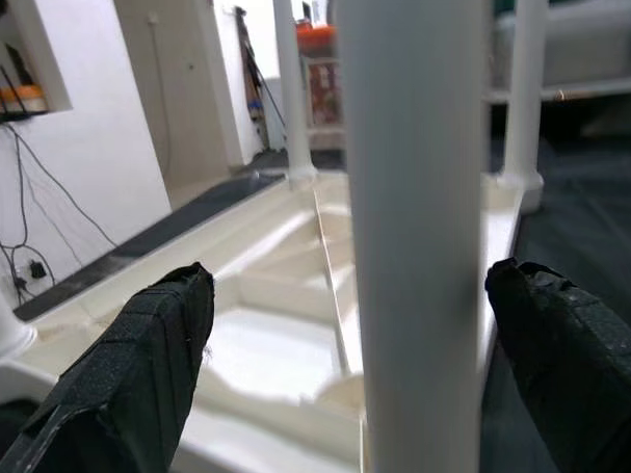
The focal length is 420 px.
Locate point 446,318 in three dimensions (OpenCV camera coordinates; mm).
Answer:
(30, 19, 97)

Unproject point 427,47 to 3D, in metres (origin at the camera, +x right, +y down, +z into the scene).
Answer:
(0.022, -0.038, 0.085)

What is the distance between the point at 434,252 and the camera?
9.1 centimetres

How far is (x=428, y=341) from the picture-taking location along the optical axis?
9.7 centimetres

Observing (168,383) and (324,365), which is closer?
(168,383)

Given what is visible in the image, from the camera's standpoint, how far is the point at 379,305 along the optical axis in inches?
3.87

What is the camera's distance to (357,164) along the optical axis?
0.299ft

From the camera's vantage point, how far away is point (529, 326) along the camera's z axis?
0.08m

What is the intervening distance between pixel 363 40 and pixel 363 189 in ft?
0.10

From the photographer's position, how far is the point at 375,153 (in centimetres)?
8.7

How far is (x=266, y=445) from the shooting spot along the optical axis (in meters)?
0.22

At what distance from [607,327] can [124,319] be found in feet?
0.27

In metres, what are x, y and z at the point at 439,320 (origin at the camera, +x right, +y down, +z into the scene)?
(0.028, 0.019, 0.097)

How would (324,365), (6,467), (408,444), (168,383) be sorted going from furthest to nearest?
(324,365) → (408,444) → (168,383) → (6,467)

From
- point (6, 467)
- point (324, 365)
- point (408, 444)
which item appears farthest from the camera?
point (324, 365)

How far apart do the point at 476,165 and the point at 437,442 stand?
0.07 m

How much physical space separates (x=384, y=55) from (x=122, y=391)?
77 mm

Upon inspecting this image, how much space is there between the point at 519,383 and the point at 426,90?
0.06 metres

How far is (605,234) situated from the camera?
1.560 feet

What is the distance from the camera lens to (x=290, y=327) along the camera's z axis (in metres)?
0.32

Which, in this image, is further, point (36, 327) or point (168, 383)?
point (36, 327)

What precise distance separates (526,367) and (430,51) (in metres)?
0.07

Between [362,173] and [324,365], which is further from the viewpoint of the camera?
[324,365]
